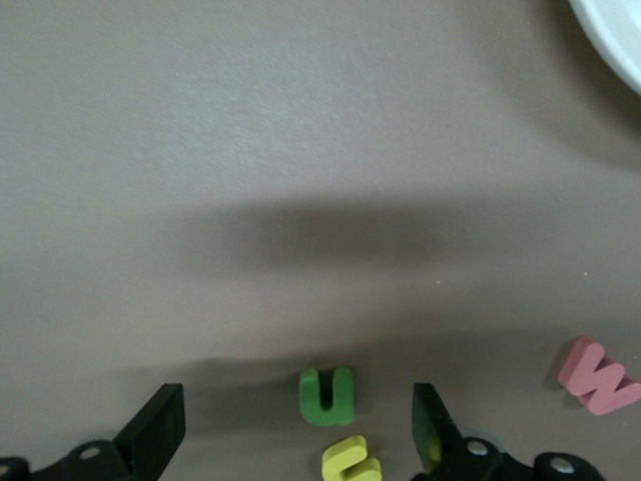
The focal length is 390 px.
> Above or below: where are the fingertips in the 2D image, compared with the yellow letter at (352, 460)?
Above.
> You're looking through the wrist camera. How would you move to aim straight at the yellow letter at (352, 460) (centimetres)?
Right: 2.3 centimeters, down: 3.6 centimeters.
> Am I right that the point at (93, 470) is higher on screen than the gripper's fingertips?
No.
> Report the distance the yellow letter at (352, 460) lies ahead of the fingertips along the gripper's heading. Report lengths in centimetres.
~0.8 centimeters.
